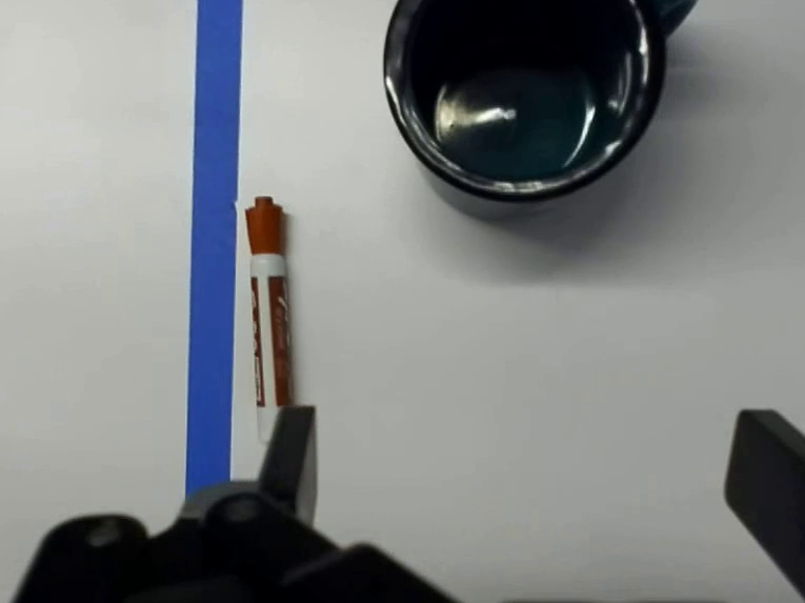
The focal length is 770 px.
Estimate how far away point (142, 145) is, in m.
0.397
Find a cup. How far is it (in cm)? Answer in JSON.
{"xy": [522, 44], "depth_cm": 35.2}
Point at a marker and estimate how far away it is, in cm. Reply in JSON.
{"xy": [265, 213], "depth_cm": 38.2}
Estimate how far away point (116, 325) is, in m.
0.403
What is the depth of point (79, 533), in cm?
10.6
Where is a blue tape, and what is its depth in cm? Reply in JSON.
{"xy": [223, 32], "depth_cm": 39.0}
